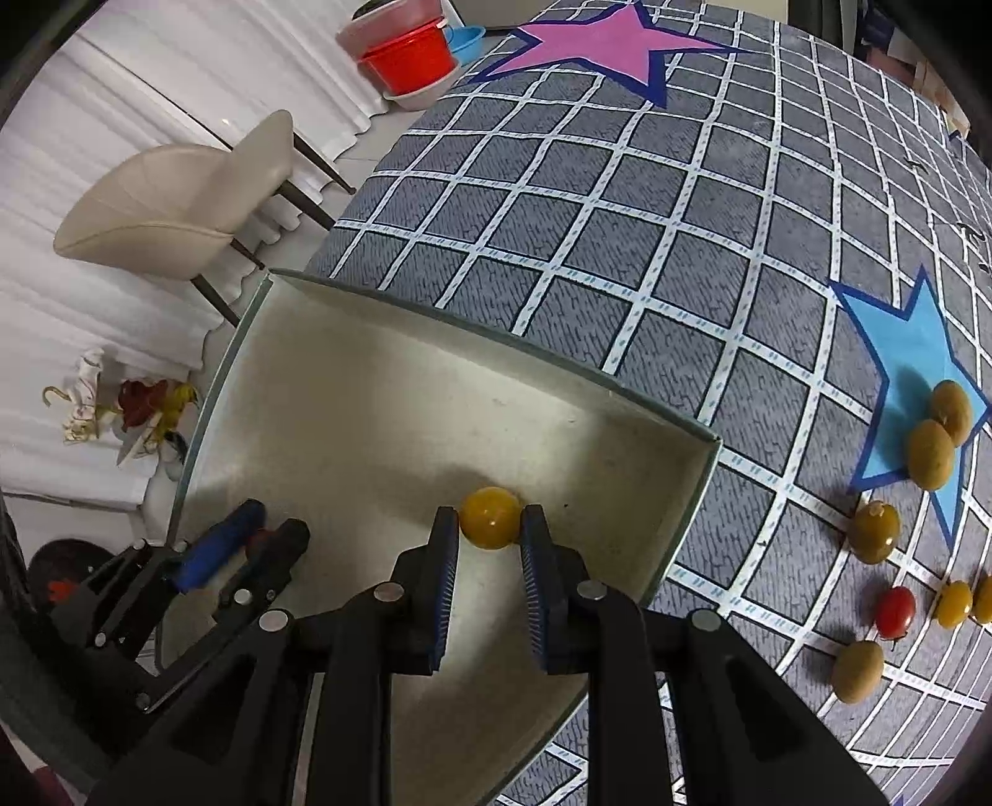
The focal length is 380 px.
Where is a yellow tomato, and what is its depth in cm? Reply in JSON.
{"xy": [490, 513], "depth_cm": 11.5}
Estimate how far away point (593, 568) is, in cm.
11.7
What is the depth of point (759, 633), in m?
0.092
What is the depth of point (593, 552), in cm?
11.8
